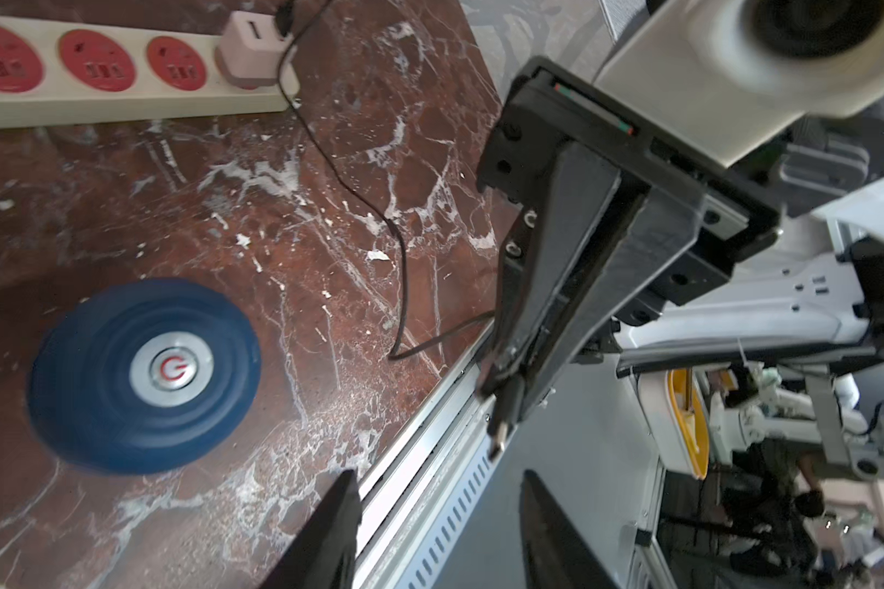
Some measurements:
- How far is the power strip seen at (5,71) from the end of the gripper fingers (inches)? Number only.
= 12
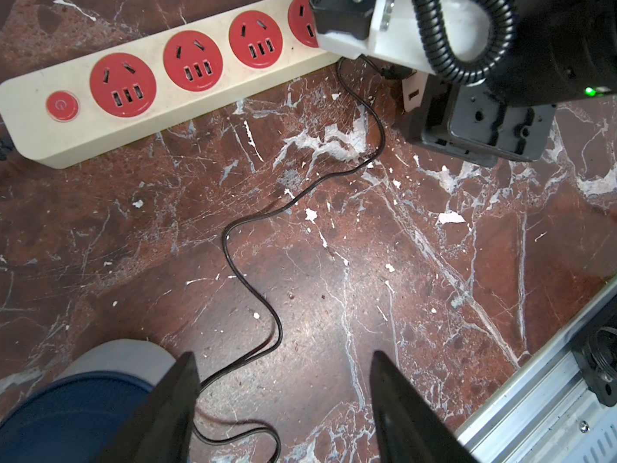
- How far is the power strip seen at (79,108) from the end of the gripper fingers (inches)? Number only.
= 7
